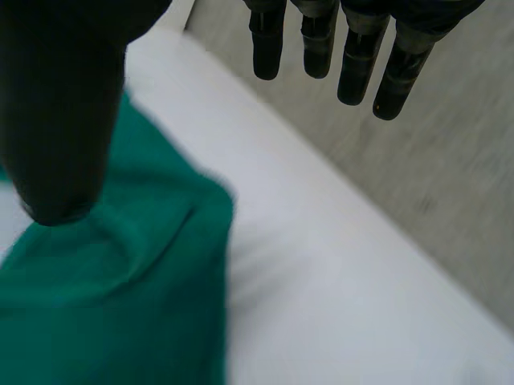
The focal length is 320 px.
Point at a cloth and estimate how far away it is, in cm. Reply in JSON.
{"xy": [113, 296], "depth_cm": 24.5}
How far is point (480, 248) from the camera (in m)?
0.557
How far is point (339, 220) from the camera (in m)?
0.522
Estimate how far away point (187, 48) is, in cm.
80.1
